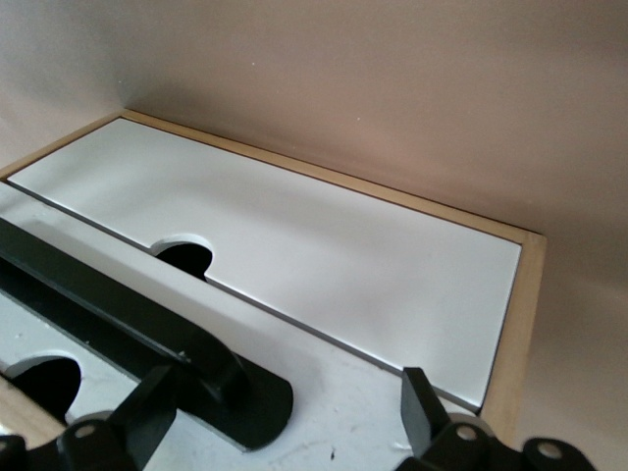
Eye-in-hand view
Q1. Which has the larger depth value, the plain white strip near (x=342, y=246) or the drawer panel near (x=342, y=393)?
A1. plain white strip

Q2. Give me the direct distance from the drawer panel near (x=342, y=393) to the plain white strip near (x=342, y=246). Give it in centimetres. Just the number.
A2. 7.9

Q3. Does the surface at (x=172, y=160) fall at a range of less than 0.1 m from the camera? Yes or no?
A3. no

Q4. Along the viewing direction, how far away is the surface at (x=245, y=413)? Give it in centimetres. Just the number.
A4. 13.9

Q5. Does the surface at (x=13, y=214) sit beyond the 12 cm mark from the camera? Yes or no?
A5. yes

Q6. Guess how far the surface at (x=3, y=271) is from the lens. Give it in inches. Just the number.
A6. 7.4

